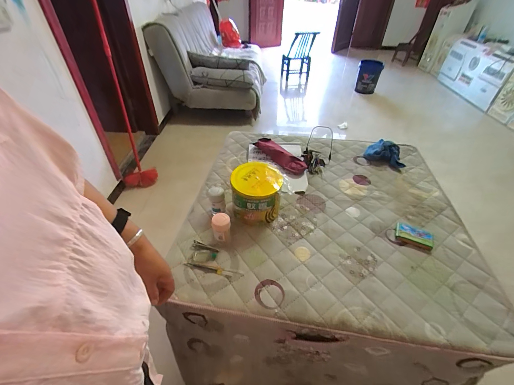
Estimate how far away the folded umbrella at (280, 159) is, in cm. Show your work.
Opposite edges: (257, 140), (304, 172)
Real size across the view ≈ 21.5 cm
Size in the image = √((304 - 257)² + (172 - 140)²) = 57 px
Focal length ≈ 260 px
Distance = focal length · real size / size in the image = 260 · 21.5 / 57 = 98.1 cm
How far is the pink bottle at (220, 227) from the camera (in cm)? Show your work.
Opposite edges: (221, 212), (221, 243)
Real size across the view ≈ 7.9 cm
Size in the image = 243 - 212 = 31 px
Distance = focal length · real size / size in the image = 260 · 7.9 / 31 = 66.3 cm
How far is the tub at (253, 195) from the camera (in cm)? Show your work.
Opposite edges: (256, 161), (256, 222)
Real size across the view ≈ 17.8 cm
Size in the image = 222 - 161 = 61 px
Distance = focal length · real size / size in the image = 260 · 17.8 / 61 = 75.9 cm
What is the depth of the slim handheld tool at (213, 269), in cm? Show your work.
Opposite edges: (185, 262), (242, 276)
Real size across the view ≈ 14.1 cm
Size in the image = √((242 - 185)² + (276 - 262)²) = 59 px
Distance = focal length · real size / size in the image = 260 · 14.1 / 59 = 62.1 cm
